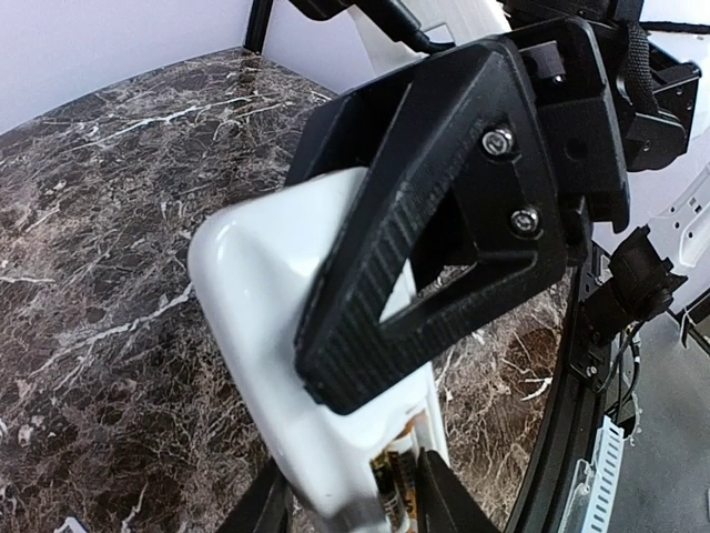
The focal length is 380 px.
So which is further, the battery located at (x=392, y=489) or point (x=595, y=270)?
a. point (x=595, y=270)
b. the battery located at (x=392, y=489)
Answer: a
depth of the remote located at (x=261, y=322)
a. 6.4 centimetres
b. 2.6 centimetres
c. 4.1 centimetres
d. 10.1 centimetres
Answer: a
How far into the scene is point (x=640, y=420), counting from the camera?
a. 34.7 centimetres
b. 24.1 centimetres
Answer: a
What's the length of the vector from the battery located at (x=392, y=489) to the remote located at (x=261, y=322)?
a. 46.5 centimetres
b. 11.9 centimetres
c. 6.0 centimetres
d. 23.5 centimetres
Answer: c
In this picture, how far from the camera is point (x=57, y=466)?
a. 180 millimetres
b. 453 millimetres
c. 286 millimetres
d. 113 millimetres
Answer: a
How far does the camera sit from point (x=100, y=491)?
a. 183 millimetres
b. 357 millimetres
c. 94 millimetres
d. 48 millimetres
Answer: a
